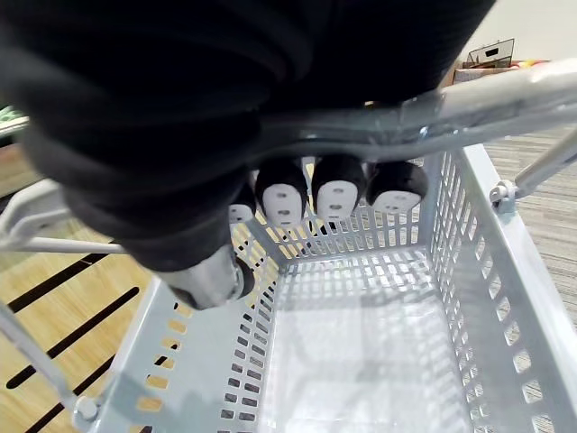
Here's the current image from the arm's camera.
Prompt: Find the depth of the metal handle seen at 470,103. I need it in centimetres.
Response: 6.9 cm

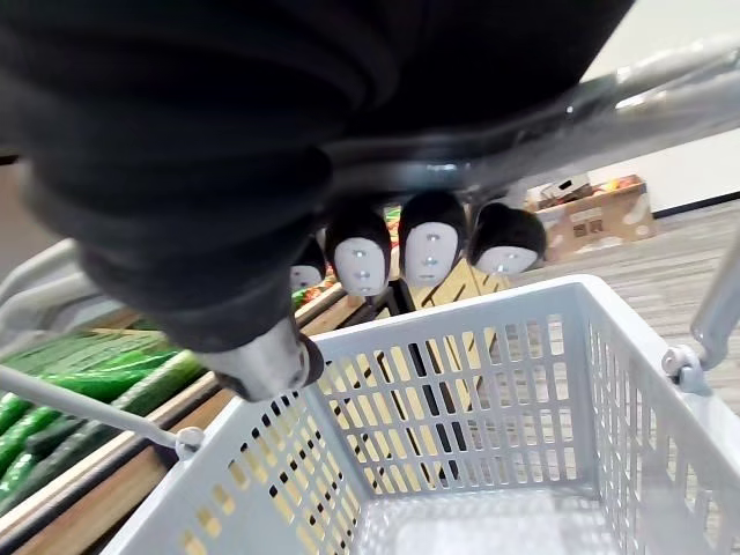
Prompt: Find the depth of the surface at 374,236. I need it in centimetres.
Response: 9.0 cm

